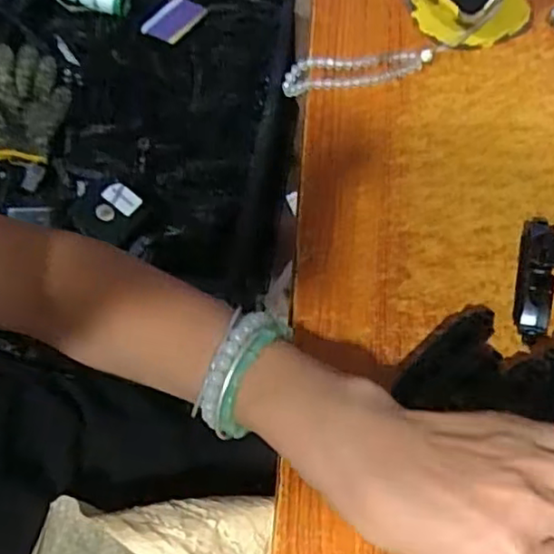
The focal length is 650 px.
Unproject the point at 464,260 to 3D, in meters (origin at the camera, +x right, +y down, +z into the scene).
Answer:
(0.117, -0.010, 0.400)

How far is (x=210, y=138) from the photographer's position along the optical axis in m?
0.90

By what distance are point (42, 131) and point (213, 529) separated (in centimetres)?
70.6

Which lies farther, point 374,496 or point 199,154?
point 199,154

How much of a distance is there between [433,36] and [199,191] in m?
0.40

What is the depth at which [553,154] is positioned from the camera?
1.437ft

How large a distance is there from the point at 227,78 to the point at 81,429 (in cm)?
66.2

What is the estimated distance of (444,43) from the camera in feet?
1.61

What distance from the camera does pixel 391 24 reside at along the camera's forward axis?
509 millimetres

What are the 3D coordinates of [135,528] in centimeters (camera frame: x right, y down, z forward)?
(-8.1, 14.4, 36.9)

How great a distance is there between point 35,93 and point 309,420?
0.83 meters

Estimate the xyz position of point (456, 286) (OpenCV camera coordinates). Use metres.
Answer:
(0.110, 0.006, 0.392)

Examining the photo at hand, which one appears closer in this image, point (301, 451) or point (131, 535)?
point (301, 451)

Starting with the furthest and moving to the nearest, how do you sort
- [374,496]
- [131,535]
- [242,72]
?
[242,72] > [131,535] > [374,496]

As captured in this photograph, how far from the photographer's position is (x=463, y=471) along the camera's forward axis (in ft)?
0.84

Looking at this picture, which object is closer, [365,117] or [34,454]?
[34,454]

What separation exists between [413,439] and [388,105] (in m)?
0.28

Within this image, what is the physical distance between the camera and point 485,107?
18.12 inches

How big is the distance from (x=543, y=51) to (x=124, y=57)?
69.1 cm

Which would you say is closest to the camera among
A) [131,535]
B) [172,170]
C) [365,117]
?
[131,535]

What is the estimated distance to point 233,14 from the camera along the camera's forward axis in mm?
1027

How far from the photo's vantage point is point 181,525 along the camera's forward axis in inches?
14.75

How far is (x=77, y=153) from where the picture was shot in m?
0.91
